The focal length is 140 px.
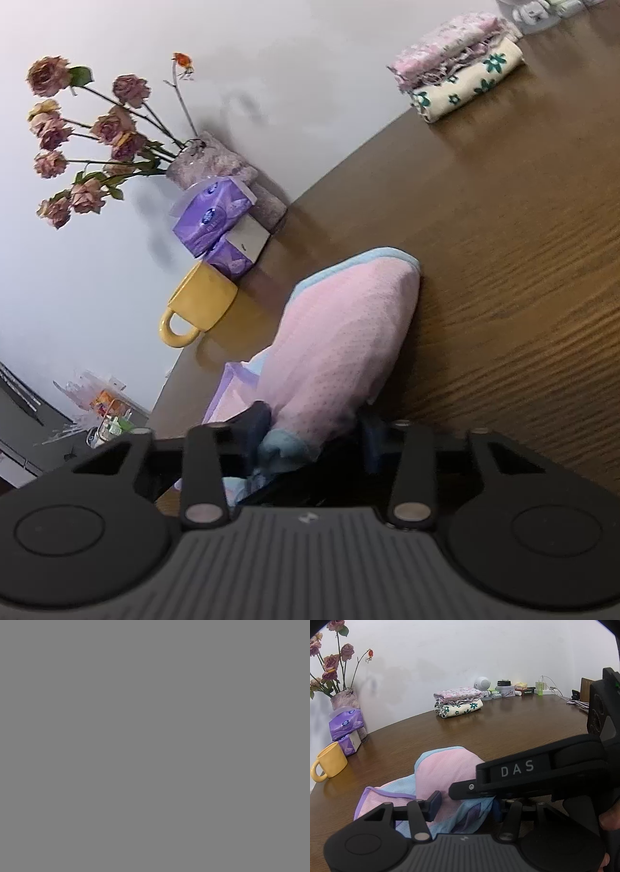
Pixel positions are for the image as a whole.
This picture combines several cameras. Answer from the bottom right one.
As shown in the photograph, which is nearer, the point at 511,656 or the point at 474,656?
the point at 474,656

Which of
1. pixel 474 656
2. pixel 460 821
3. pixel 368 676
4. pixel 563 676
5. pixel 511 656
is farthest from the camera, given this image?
pixel 563 676

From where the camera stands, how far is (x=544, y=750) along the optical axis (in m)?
0.06

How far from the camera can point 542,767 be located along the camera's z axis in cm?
6.3

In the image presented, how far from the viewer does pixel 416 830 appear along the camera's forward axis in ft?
0.21

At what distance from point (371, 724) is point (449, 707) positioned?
413mm

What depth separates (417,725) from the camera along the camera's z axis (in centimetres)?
51.2

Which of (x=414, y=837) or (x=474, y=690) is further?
(x=474, y=690)

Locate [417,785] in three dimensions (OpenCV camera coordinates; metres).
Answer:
(-0.064, 0.033, 0.186)

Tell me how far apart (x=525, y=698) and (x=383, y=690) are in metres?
0.72

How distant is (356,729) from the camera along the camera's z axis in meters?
0.40

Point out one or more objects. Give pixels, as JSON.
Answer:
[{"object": "yellow mug", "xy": [329, 762]}]

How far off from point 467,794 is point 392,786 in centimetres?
16.6

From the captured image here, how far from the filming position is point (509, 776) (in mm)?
76

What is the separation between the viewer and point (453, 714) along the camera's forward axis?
0.51m

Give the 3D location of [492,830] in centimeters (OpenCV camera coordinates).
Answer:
(3.1, 7.7, 14.6)

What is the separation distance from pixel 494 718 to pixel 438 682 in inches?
15.40

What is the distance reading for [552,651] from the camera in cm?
80.9
